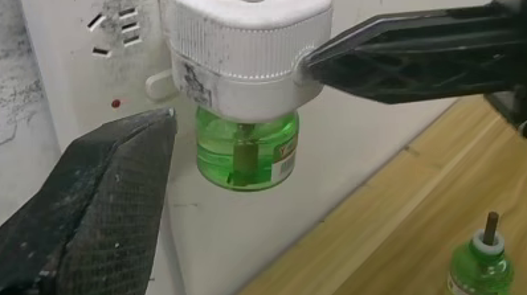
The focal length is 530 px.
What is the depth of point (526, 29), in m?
0.173
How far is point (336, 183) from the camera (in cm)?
50.1
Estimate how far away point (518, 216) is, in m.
0.473
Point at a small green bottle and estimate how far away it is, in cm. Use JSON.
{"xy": [479, 266], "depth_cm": 38.2}
